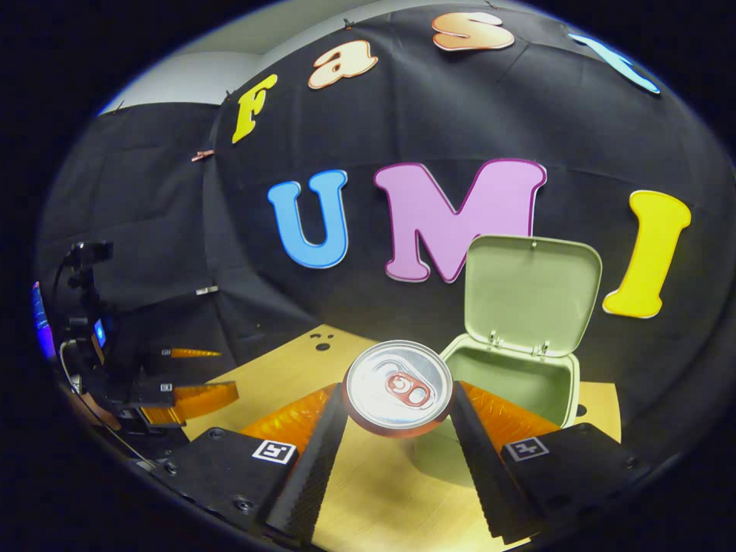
Question: What's nearer the camera in this picture, the spot at pixel <418, 211> or the pop can @ <399, 387>?
Answer: The pop can @ <399, 387>

Question: Verify: the spot at pixel <211, 244> has smaller depth from the camera than the spot at pixel <434, 375>.
Answer: No

Question: Distance of the pop can @ <399, 387> relative to the spot at pixel <392, 387>?
Answer: 0.4 centimeters

Question: How far apart, point to point, are the spot at pixel <434, 375> and the spot at pixel <547, 296>?
Answer: 24.5 centimeters

